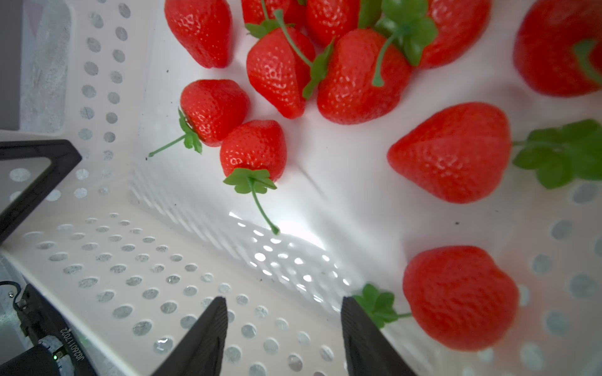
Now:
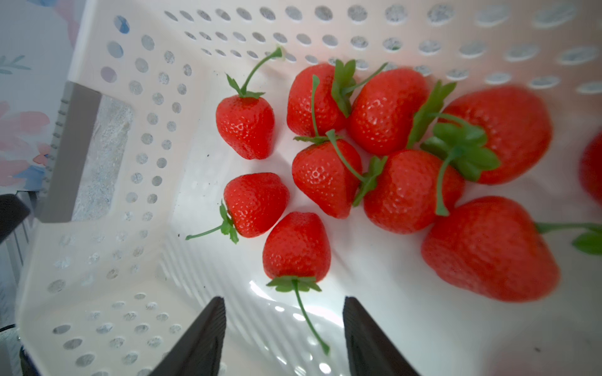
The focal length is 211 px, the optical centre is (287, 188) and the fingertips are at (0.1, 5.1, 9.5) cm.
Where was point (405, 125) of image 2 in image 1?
[354, 3]
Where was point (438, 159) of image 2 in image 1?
[383, 37]
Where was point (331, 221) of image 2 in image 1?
[289, 126]
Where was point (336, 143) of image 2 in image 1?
[285, 26]
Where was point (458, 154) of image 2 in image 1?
[403, 32]
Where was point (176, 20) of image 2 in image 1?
out of view
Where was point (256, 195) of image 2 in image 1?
[213, 95]
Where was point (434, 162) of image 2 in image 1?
[379, 39]
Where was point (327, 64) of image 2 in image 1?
out of view
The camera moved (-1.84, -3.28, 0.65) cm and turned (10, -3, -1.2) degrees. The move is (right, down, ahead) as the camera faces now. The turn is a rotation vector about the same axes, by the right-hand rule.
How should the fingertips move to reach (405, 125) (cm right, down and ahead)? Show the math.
In image 1: (354, 3)
Lens distortion: small, but non-square pixels can throw off triangulation
Depth by eye ≈ 10.2 cm
Right of the camera ≈ 5.7 cm
Down from the camera ≈ -2.8 cm
From the fingertips = (right, down, depth) − fingertips = (5.7, -2.8, 10.2) − (0.1, 5.1, 9.5) = (5.6, -7.9, 0.7) cm
Would the fingertips close on that exact spot? no
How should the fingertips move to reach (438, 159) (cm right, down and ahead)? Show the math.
In image 1: (383, 37)
Lens distortion: small, but non-square pixels can throw off triangulation
Depth by eye ≈ 9.7 cm
Right of the camera = (x − centre x) × depth / focal length = (438 − 287) × 9.7 / 211 = 6.9 cm
Down from the camera = (y − centre y) × depth / focal length = (159 − 188) × 9.7 / 211 = -1.3 cm
From the fingertips = (right, down, depth) − fingertips = (6.9, -1.3, 9.7) − (0.1, 5.1, 9.5) = (6.8, -6.4, 0.2) cm
Would the fingertips close on that exact spot? no
